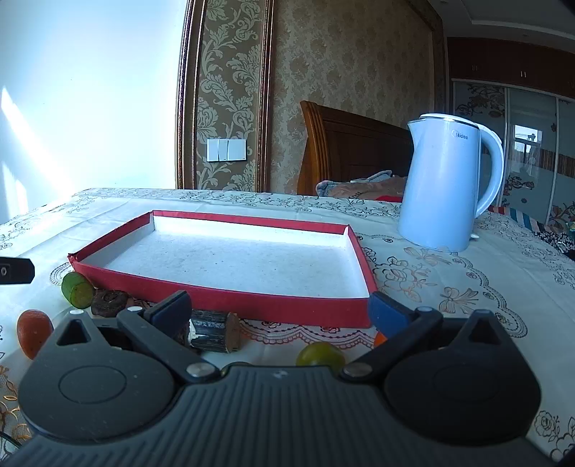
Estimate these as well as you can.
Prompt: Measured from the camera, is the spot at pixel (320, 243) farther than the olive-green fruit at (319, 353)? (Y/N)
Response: Y.

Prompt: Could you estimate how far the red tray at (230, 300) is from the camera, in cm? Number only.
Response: 21.6

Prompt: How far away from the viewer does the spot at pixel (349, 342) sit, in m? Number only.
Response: 0.204

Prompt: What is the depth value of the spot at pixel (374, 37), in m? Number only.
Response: 1.478

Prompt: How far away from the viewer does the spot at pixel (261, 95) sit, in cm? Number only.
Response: 106.0

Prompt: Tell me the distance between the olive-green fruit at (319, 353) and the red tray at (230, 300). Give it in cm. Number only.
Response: 9.1

